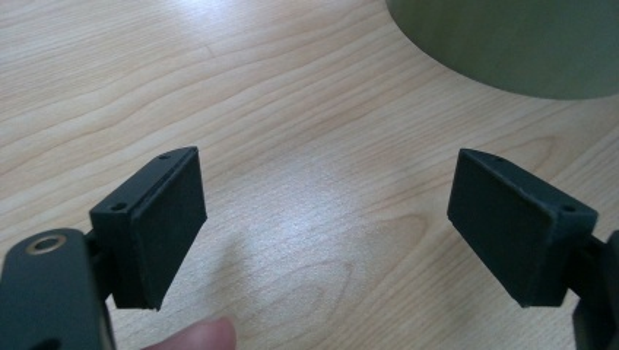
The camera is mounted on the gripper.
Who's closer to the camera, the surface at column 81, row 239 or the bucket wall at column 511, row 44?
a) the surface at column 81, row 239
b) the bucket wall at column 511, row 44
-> a)
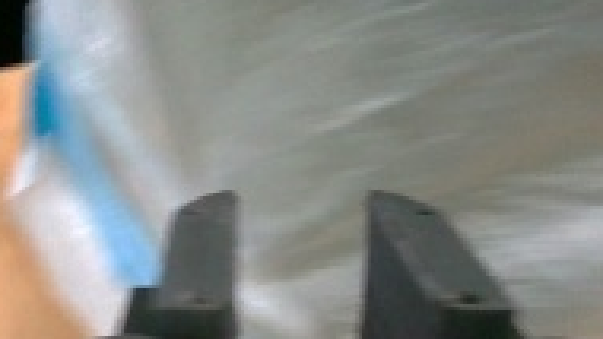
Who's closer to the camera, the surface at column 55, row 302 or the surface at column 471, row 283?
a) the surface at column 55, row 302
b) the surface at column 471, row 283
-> b)
